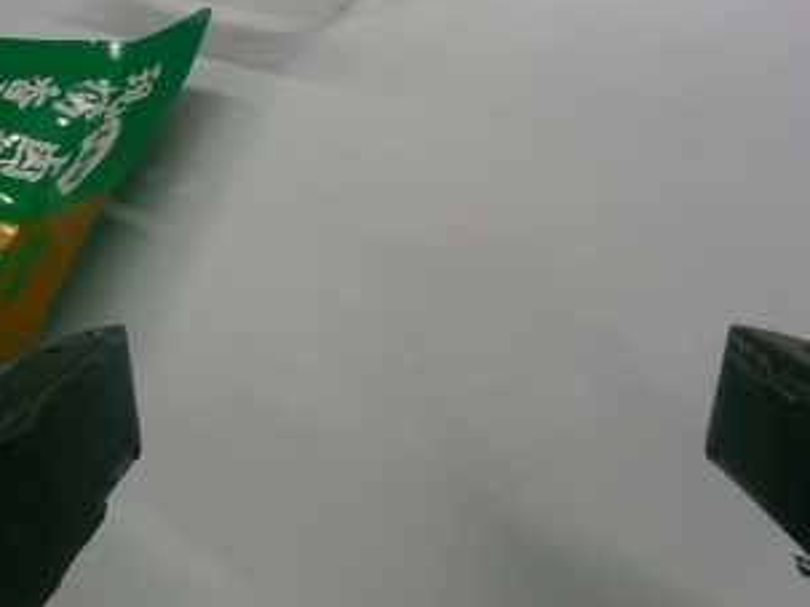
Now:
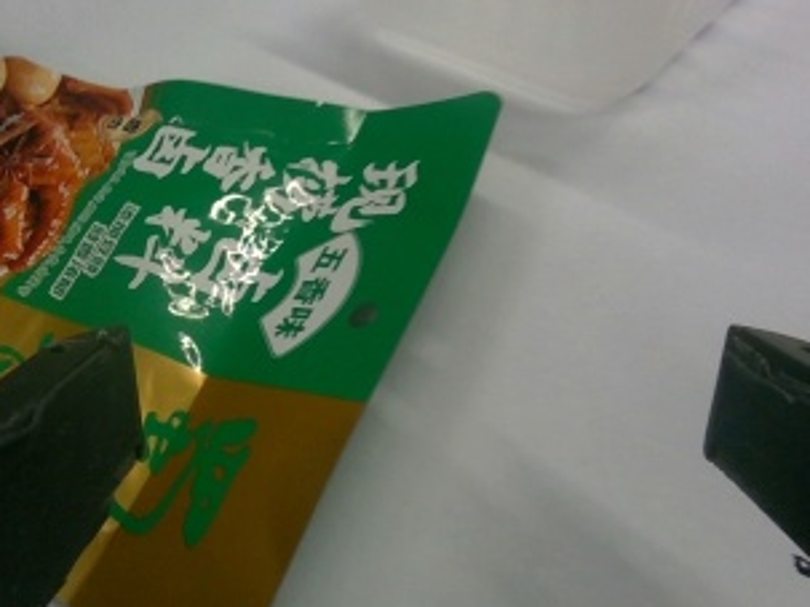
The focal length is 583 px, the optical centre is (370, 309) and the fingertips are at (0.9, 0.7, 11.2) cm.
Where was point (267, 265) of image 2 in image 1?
[60, 151]
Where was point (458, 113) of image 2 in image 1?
[187, 27]
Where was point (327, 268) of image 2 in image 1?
[100, 140]
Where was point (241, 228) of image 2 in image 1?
[37, 130]
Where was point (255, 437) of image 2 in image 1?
[47, 241]
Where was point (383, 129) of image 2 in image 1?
[140, 50]
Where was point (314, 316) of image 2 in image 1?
[88, 166]
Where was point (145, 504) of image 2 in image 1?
out of view
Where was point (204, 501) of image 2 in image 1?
[18, 288]
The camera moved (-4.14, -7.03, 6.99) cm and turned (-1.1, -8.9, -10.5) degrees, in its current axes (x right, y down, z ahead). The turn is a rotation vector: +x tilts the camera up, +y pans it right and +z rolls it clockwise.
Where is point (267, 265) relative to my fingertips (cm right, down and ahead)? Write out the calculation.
Match in image 1: (60, 151)
Lens distortion: small
Without the rotation = (60, 151) rotated by (1.1, 8.9, 10.5) degrees = (198, 106)
Parallax in y = 106 − 265 = -159 px
Pixels from centre = 106 − 309 = -203 px
Depth = (focal length × move down − pixels from centre × move ahead) / parallax = (583 × (-7.03) − (-203) × 6.99) / (-159) = (-4098.49 − (-1418.97)) / (-159) = -2679.52 / (-159) = 16.9 cm
Right of the camera = (x − centre x) × depth / focal length = (267 − 370) × 16.9 / 583 = -3.0 cm
Down from the camera = (y − centre y) × depth / focal length = (265 − 309) × 16.9 / 583 = -1.3 cm
Offset = (right, down, depth) − fingertips = (-3.0, -1.3, 16.9) − (0.9, 0.7, 11.2) = (-3.9, -2.0, 5.7) cm
Between the fingers? no
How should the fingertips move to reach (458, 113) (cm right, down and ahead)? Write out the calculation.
Match in image 1: (187, 27)
Lens distortion: small
Without the rotation = (187, 27) rotated by (1.1, 8.9, 10.5) degrees = (334, 1)
Parallax in x = 334 − 458 = -124 px
Pixels from centre = 334 − 370 = -36 px
Depth = (focal length × move right − pixels from centre × move ahead) / parallax = (583 × (-4.14) − (-36) × 6.99) / (-124) = (-2413.62 − (-251.64)) / (-124) = -2161.98 / (-124) = 17.4 cm
Right of the camera = (x − centre x) × depth / focal length = (458 − 370) × 17.4 / 583 = 2.6 cm
Down from the camera = (y − centre y) × depth / focal length = (113 − 309) × 17.4 / 583 = -5.8 cm
Offset = (right, down, depth) − fingertips = (2.6, -5.8, 17.4) − (0.9, 0.7, 11.2) = (1.7, -6.5, 6.2) cm
Between the fingers? no
